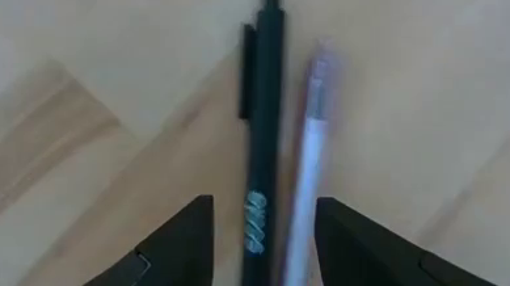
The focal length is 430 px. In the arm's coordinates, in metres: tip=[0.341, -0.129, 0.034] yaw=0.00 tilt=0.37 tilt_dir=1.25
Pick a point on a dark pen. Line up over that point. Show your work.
Dark pen: at (258, 196)
Where the gripper would land: (251, 204)
Gap right in the picture ≈ 0.002 m
Gap up in the picture ≈ 0.003 m
Picture right, in the arm's axes = (cos(yaw), sin(yaw)) = (cos(0.00), sin(0.00)) = (1.000, 0.000)
Picture up, in the arm's axes = (-sin(yaw), cos(yaw)) = (0.000, 1.000)
Move = gap right * picture right + gap up * picture up = 0.002 * (1.000, 0.000) + 0.003 * (0.000, 1.000) = (0.002, 0.003) m
New position = tip + move = (0.341, -0.129) + (0.002, 0.003) = (0.343, -0.126) m
Distance to move = sqrt(0.002^2 + 0.003^2) = 0.004 m
Lined up before the move (within 0.02 m)? 0.004 < 0.02, so yes
